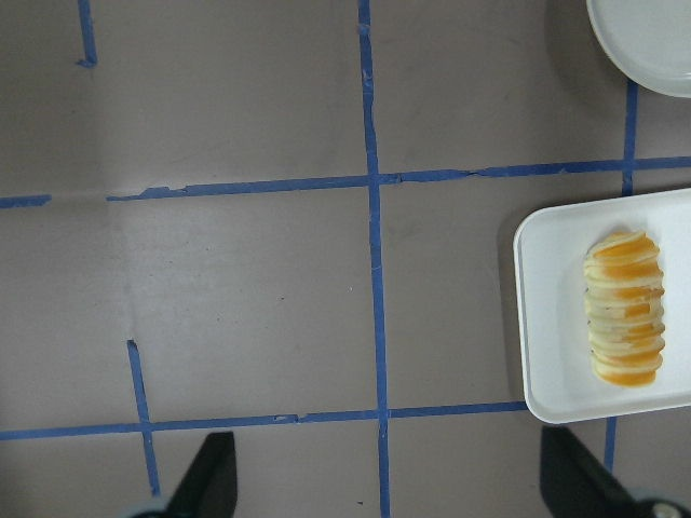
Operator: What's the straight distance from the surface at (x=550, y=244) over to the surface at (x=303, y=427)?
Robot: From the surface at (x=550, y=244) to the surface at (x=303, y=427) it is 30.4 centimetres.
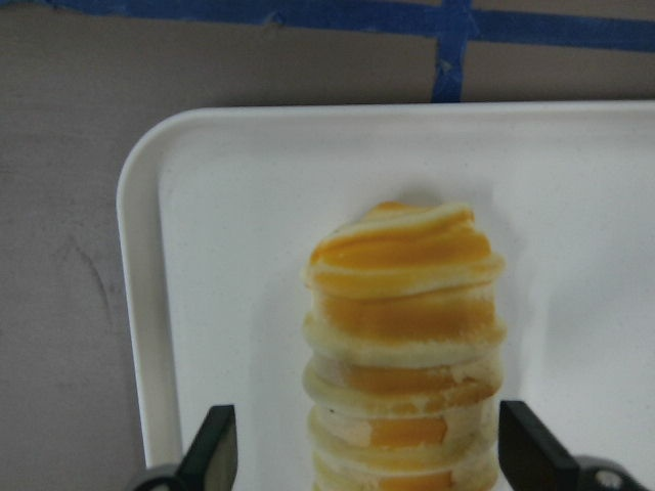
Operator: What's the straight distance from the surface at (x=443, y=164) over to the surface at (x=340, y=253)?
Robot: From the surface at (x=443, y=164) to the surface at (x=340, y=253) it is 5.1 centimetres.
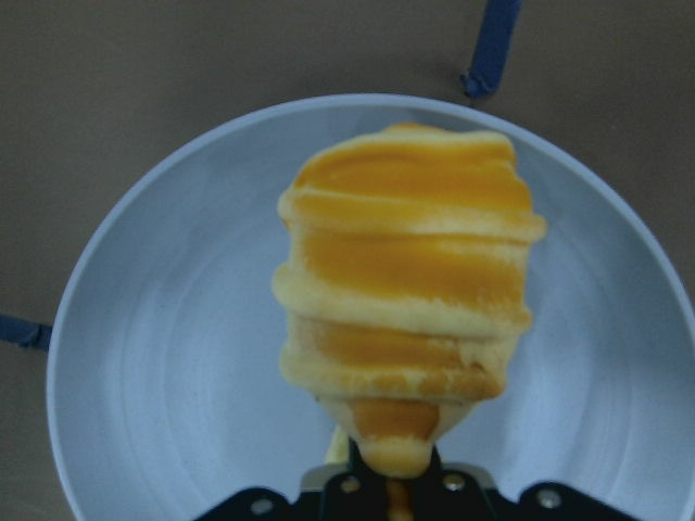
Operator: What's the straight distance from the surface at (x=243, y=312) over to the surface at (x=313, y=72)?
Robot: From the surface at (x=243, y=312) to the surface at (x=313, y=72) it is 8.2 centimetres.
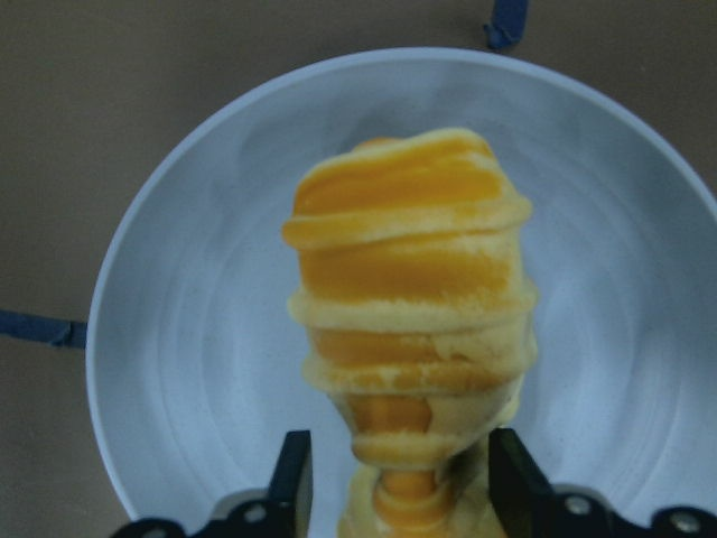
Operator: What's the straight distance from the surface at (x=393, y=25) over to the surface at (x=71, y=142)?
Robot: From the surface at (x=393, y=25) to the surface at (x=71, y=142) it is 11.3 centimetres.
